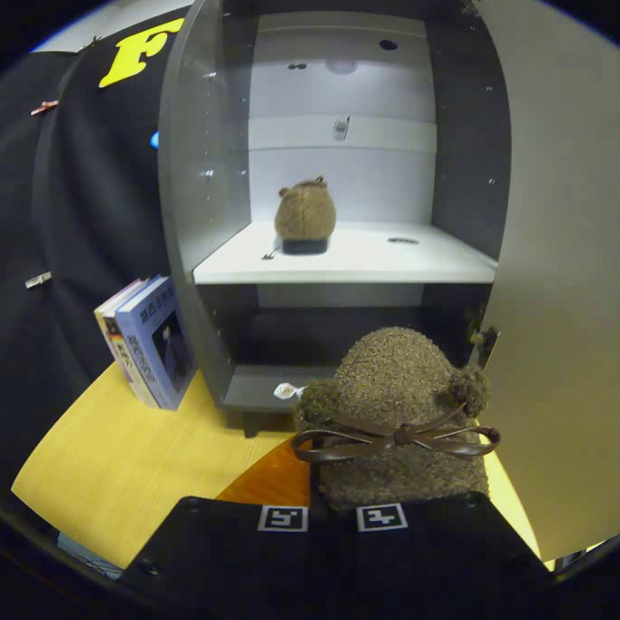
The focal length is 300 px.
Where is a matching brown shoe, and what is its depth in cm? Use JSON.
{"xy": [304, 216], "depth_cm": 31.2}
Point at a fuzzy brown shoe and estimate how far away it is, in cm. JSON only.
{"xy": [393, 420], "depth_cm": 11.2}
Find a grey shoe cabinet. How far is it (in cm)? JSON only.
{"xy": [199, 194], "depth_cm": 28.9}
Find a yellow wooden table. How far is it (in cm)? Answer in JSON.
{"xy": [126, 466], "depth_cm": 33.1}
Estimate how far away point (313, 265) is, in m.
0.301
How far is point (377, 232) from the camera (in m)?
0.437
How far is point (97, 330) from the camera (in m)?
0.643
